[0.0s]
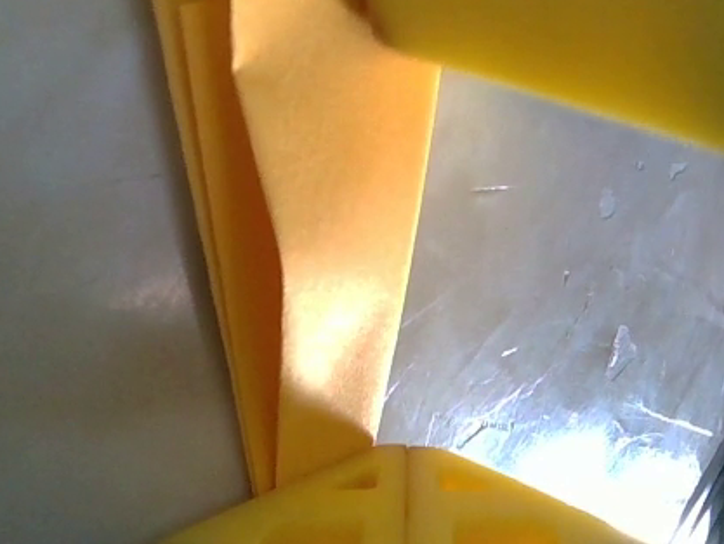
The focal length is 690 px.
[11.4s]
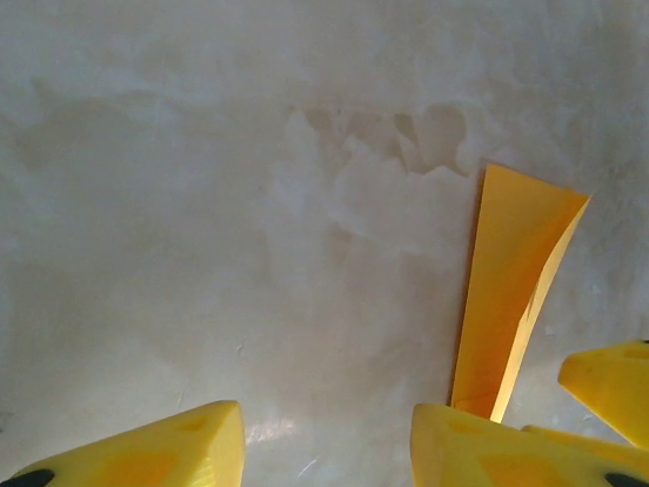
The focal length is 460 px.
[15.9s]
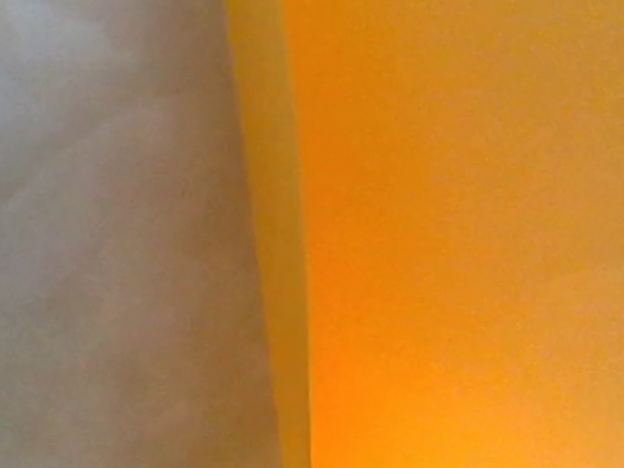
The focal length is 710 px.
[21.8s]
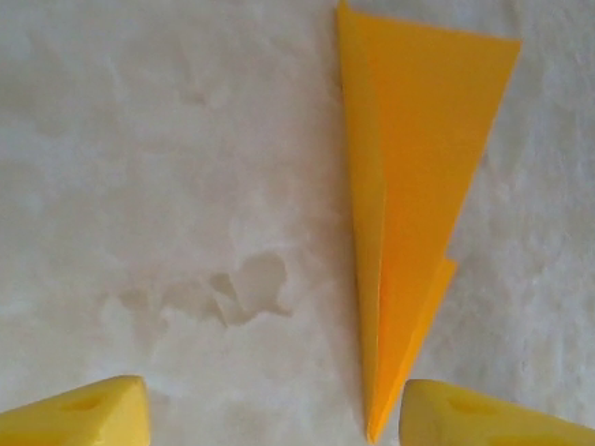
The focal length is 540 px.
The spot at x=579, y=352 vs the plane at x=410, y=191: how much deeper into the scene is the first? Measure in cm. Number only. 23.4
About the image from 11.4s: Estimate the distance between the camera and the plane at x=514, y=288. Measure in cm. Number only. 20.9
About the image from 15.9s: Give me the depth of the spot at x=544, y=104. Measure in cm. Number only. 9.5
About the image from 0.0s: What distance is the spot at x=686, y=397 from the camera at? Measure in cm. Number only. 21.4
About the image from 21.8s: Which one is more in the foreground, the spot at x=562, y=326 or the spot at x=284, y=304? spot at x=284, y=304
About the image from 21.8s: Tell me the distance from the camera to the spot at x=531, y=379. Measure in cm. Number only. 40.9
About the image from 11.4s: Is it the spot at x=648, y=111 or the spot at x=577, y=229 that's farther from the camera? spot at x=648, y=111
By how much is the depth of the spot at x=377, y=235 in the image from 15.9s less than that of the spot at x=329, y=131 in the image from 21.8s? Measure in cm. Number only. 14.8
